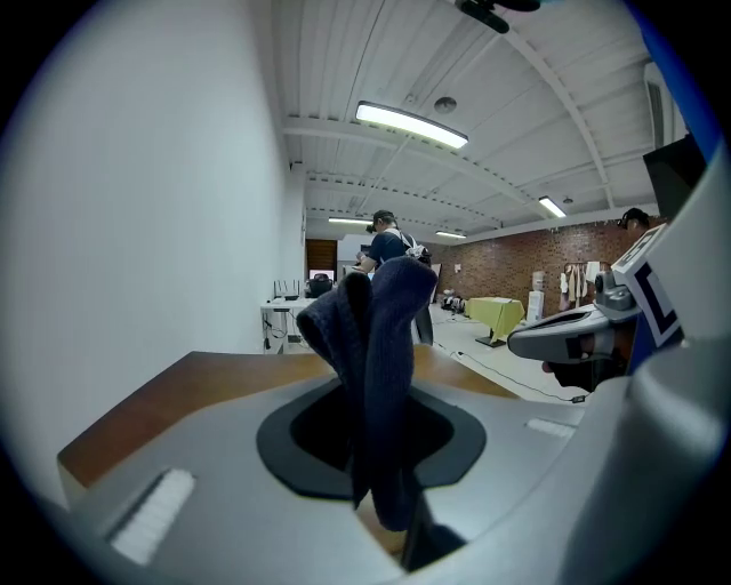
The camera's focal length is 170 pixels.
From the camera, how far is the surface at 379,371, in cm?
7.6
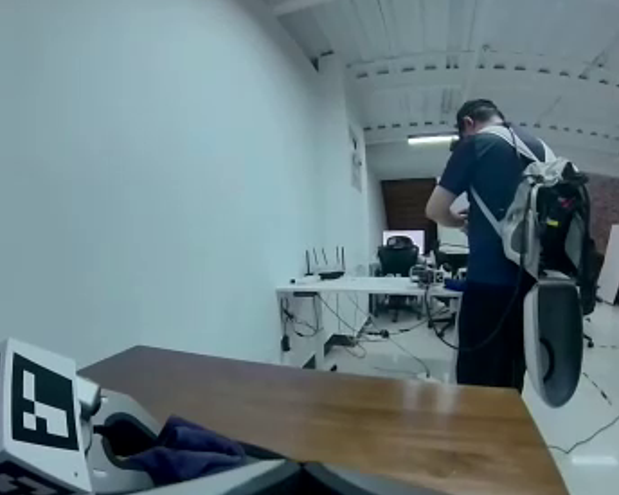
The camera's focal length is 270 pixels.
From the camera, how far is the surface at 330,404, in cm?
39.9
